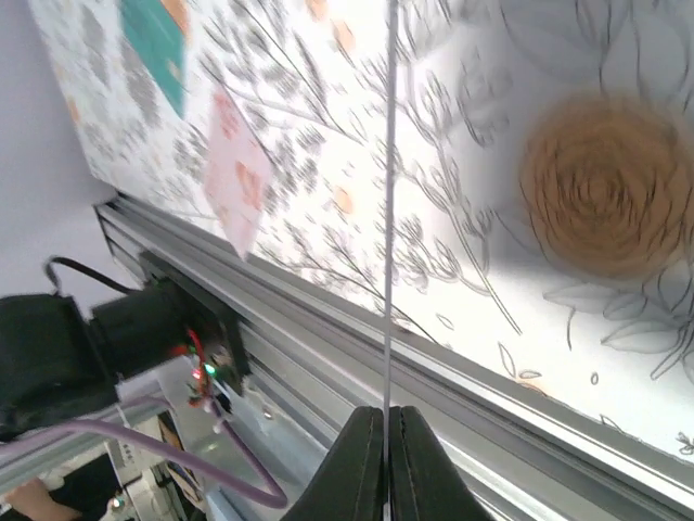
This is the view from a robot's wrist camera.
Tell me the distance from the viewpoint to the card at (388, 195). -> I'd say 15.1 centimeters.
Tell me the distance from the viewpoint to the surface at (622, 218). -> I'd say 9.2 centimeters.
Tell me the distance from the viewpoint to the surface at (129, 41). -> I'd say 30.3 centimeters.
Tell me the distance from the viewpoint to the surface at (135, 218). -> I'd say 51.4 centimeters.
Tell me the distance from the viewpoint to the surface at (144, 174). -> I'd say 38.7 centimeters.
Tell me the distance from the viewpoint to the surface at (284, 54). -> I'd say 17.0 centimeters.
